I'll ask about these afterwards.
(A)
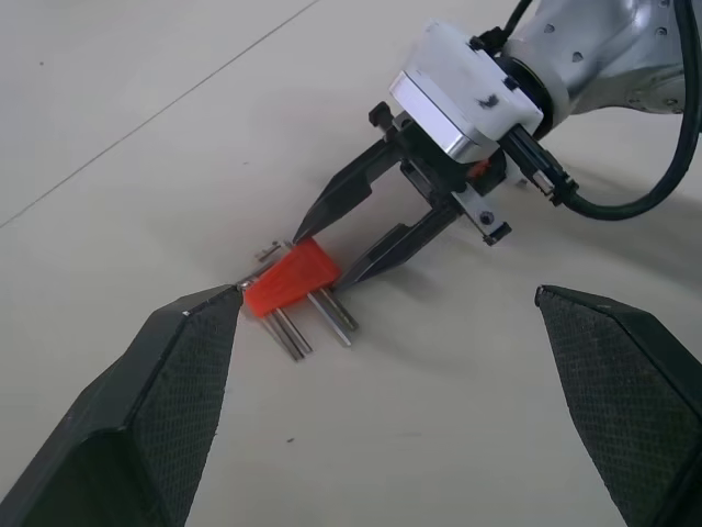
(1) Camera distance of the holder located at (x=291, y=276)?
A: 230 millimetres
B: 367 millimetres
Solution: A: 230 millimetres
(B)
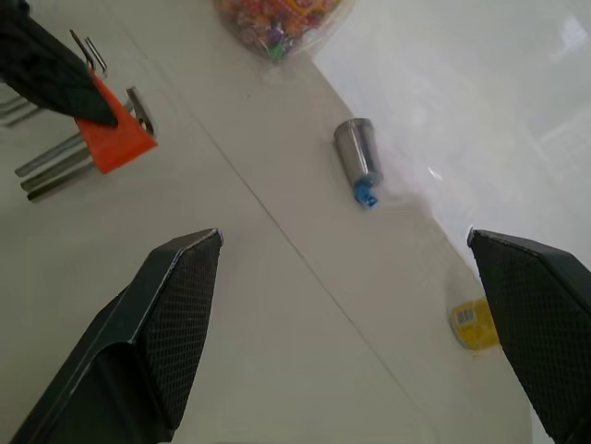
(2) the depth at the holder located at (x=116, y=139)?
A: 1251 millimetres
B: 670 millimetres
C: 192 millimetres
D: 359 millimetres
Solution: C: 192 millimetres
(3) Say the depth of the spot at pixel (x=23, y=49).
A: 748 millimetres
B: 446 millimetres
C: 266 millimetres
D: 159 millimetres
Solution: D: 159 millimetres
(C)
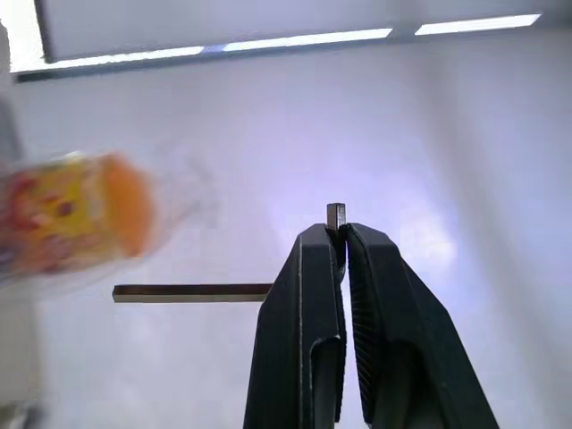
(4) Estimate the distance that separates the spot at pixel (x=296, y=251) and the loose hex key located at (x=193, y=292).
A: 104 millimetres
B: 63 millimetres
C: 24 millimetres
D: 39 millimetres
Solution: D: 39 millimetres
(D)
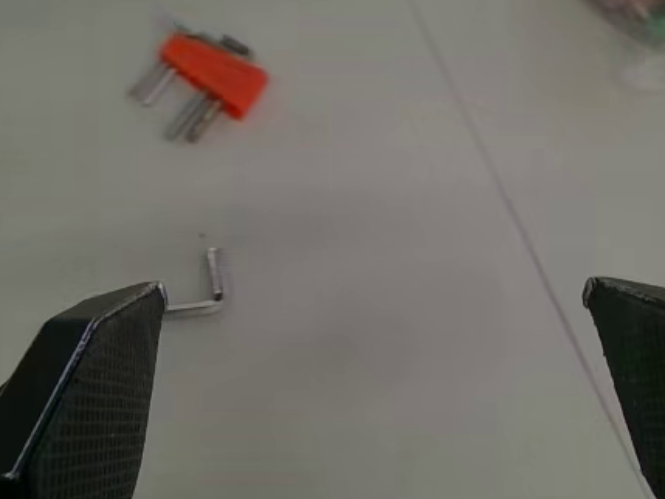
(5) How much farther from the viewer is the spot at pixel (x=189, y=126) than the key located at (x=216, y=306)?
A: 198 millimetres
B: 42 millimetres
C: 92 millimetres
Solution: B: 42 millimetres
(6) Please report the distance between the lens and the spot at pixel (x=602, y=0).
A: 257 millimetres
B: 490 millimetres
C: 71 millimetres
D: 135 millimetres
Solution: B: 490 millimetres
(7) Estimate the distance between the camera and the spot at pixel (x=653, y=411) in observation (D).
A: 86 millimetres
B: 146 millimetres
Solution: A: 86 millimetres
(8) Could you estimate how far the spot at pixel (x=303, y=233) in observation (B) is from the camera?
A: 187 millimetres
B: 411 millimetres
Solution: B: 411 millimetres
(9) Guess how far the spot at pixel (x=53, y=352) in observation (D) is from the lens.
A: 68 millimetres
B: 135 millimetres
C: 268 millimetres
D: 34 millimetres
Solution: A: 68 millimetres
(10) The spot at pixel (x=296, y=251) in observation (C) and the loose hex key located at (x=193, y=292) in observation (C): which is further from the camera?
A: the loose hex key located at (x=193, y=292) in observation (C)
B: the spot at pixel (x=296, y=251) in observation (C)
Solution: A: the loose hex key located at (x=193, y=292) in observation (C)
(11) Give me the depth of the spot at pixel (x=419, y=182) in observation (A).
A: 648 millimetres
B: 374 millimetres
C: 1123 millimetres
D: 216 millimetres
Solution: D: 216 millimetres
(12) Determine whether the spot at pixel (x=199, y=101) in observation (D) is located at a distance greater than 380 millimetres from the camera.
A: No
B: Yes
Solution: A: No
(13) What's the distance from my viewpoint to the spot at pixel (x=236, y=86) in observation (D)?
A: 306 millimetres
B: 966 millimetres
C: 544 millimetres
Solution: A: 306 millimetres
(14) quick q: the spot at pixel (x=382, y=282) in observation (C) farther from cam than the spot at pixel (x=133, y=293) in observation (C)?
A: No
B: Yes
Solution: A: No
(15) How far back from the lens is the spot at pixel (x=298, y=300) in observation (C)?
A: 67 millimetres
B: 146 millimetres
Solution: A: 67 millimetres
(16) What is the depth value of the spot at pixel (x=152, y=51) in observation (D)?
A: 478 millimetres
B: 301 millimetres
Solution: B: 301 millimetres
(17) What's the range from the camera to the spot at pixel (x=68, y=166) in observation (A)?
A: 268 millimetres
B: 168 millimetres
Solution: A: 268 millimetres
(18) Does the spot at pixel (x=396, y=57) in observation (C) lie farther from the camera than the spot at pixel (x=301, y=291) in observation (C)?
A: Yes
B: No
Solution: A: Yes
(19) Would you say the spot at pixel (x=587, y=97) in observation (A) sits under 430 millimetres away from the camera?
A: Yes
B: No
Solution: A: Yes
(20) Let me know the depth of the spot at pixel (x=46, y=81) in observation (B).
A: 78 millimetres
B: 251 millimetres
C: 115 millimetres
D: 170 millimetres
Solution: D: 170 millimetres
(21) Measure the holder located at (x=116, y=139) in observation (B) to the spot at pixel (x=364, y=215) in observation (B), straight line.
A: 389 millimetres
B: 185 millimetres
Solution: A: 389 millimetres
